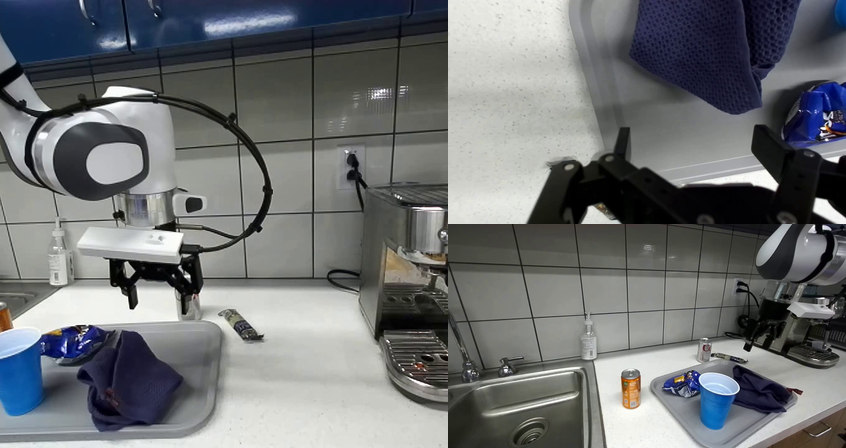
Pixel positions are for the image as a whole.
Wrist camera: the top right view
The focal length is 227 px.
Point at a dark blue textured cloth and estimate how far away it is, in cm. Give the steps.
Position in the image: (696, 49)
Opposite edges: (631, 57), (782, 57)
Apparent span = 782 − 631 = 151 px
Actual span ≈ 14.0 cm
Distance = focal length × actual span / apparent span = 227 × 14.0 / 151 = 21.0 cm
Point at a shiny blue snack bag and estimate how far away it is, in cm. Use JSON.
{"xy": [818, 118], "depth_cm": 27.9}
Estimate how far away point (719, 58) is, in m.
0.215
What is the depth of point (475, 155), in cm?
31.3
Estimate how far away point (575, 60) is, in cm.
26.9
